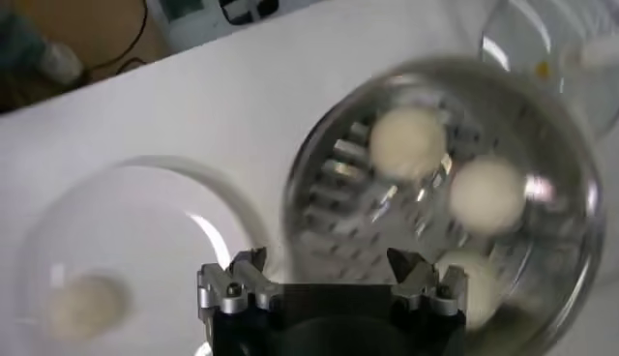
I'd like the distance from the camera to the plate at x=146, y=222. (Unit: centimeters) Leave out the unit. 42.8
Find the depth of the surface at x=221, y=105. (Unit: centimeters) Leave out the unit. 45.2
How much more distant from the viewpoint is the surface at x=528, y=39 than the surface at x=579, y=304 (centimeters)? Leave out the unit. 23.6
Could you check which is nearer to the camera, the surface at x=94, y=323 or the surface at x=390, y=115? surface at x=390, y=115
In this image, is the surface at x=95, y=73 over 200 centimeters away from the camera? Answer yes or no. no
